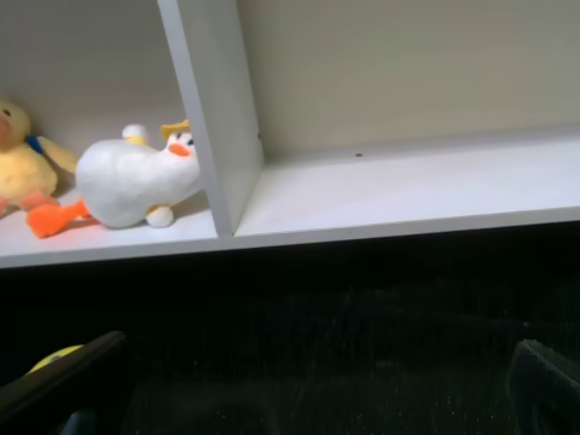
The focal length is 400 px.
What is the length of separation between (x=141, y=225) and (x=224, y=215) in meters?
0.091

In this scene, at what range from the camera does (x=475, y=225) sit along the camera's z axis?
29.0 centimetres

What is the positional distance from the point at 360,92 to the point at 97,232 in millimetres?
297

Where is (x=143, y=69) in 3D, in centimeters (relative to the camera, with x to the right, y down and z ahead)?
(-15.3, -15.5, 42.8)

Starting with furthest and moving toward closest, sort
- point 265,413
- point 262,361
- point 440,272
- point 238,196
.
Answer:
1. point 440,272
2. point 238,196
3. point 262,361
4. point 265,413

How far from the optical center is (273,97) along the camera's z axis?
0.442 meters

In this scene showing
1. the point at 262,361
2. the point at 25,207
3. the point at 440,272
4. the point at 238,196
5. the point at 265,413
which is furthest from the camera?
the point at 25,207

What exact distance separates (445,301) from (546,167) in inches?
6.11

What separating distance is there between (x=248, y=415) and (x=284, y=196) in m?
0.184

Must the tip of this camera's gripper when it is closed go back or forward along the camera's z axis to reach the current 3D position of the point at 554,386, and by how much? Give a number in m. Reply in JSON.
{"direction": "back", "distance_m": 0.024}

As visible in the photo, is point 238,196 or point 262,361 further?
point 238,196

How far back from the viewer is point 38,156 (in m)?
0.440

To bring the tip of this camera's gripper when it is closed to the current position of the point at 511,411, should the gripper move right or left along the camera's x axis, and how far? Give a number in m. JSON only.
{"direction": "right", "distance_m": 0.134}

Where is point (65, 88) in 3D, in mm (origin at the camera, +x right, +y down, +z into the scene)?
(-239, -138, 444)

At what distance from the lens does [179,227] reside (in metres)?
0.343

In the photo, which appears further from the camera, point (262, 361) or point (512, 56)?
point (512, 56)

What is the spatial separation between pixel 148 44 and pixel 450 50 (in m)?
0.312

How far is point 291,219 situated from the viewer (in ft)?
1.073

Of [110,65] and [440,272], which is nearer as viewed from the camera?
[440,272]

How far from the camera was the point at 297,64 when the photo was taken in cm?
42.5

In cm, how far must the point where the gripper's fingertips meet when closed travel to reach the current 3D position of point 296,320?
25.9

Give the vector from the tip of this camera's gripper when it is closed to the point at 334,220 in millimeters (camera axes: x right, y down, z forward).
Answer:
(27, -29, 216)

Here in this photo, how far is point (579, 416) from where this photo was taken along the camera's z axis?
68 millimetres

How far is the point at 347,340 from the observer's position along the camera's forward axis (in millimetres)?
320

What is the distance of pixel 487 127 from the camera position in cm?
43.4

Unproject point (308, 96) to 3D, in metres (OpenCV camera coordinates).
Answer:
(0.022, -0.134, 0.439)

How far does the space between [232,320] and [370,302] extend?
12.7cm
